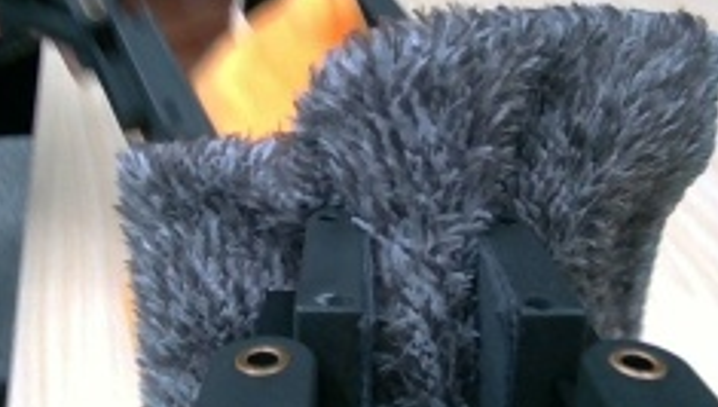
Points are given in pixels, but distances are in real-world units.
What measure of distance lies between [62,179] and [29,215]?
1.17 inches

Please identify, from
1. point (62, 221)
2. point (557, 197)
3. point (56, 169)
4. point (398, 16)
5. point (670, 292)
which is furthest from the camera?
point (56, 169)

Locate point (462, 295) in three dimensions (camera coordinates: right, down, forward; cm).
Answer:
(1.3, 1.2, 8.6)

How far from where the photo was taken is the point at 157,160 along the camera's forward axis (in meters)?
0.085

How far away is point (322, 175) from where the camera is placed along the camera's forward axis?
87 mm

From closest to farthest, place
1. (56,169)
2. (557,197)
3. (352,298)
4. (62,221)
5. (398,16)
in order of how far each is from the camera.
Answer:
(352,298), (557,197), (398,16), (62,221), (56,169)

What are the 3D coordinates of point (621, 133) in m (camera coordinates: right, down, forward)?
(0.037, -0.010, 0.094)

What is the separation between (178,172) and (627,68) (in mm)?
62

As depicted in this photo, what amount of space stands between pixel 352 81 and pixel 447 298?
0.099ft

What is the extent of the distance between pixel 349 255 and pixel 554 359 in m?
0.026

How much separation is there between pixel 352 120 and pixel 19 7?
107 millimetres

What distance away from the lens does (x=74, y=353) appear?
0.843ft

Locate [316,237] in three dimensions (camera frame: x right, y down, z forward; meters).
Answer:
(-0.005, 0.004, 0.084)

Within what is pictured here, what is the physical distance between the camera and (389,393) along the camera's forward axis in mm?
85

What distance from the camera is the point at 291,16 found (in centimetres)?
15.2

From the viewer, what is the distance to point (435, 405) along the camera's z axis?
85mm

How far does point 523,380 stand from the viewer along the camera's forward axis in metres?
0.075

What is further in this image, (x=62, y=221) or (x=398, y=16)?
(x=62, y=221)

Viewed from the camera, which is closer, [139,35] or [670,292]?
[139,35]

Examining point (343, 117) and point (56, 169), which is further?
point (56, 169)

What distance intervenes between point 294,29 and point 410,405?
0.095 meters

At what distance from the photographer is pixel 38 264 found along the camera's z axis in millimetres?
297

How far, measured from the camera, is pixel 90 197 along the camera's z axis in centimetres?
33.2
